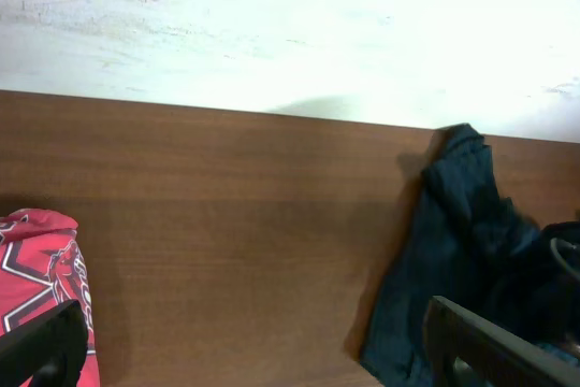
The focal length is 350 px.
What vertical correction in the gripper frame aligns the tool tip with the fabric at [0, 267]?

down by 12.1 cm

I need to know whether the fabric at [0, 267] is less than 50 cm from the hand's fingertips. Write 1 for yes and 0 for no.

1

